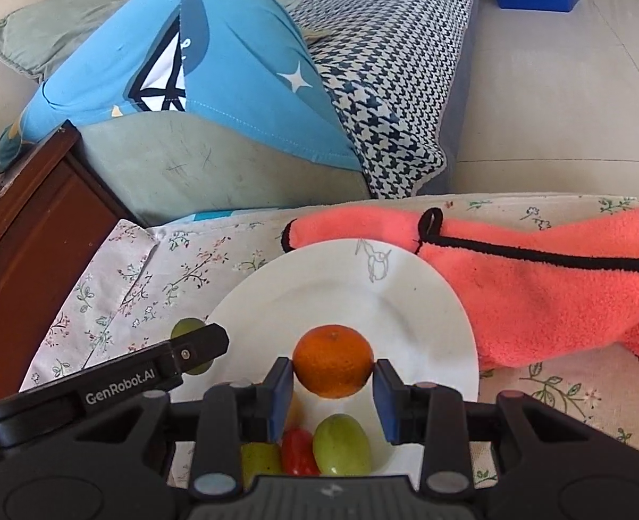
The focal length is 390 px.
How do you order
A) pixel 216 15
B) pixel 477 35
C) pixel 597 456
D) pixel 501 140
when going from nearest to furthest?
1. pixel 597 456
2. pixel 216 15
3. pixel 501 140
4. pixel 477 35

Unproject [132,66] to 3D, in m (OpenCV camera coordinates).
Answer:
(-0.168, -0.174, 0.297)

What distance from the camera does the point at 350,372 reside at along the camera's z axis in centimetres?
13.7

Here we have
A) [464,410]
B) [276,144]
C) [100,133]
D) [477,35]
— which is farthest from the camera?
[477,35]

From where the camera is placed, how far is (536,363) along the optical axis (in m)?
0.18

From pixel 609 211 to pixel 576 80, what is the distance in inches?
35.61

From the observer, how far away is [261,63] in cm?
27.5

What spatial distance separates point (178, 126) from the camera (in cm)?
34.7

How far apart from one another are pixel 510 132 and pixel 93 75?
82.6 centimetres

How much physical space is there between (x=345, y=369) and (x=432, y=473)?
7.9cm

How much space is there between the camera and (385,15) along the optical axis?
54.8 centimetres

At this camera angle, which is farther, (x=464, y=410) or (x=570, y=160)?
(x=570, y=160)

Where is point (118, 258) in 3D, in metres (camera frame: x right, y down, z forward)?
(-0.238, -0.003, 0.427)

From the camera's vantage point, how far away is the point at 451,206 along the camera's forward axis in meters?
0.28

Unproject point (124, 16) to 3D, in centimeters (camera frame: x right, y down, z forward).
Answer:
(-17.2, -21.5, 26.8)

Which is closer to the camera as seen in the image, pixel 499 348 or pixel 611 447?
pixel 611 447

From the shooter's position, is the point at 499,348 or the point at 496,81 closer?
the point at 499,348

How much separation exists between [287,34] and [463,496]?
12.49 inches

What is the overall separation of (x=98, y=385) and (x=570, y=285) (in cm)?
20.0

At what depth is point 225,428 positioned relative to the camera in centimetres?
7.3

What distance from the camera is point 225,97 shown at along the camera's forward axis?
299mm

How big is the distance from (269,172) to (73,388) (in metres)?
0.28

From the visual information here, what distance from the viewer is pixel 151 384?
13.7 centimetres
